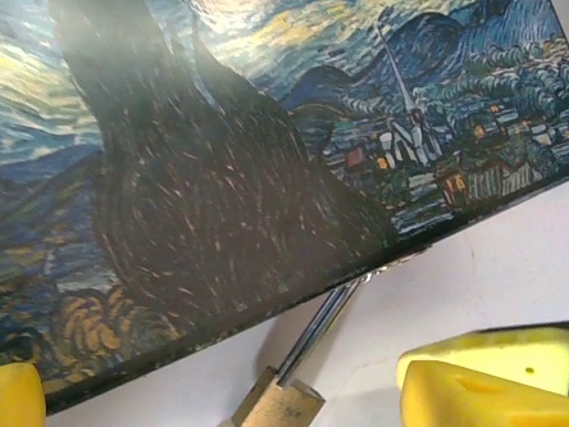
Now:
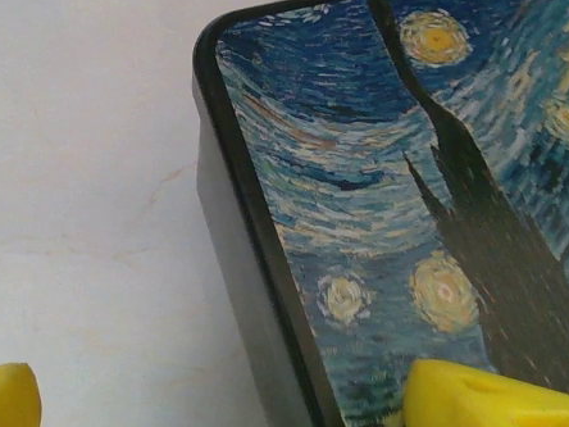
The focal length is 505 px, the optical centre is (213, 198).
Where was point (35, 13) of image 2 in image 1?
out of view
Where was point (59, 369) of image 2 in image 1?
out of view
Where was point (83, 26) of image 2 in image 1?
out of view
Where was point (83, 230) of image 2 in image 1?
out of view
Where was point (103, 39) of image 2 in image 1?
out of view
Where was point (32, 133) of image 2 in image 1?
out of view
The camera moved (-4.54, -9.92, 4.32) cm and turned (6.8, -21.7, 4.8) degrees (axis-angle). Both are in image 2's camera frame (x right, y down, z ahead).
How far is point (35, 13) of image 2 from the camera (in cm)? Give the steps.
Same point in image 1: out of view, so can't triangulate
Depth by eye ≈ 22.3 cm
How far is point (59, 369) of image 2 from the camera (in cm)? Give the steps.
Same point in image 1: out of view, so can't triangulate
Depth by eye ≈ 17.4 cm
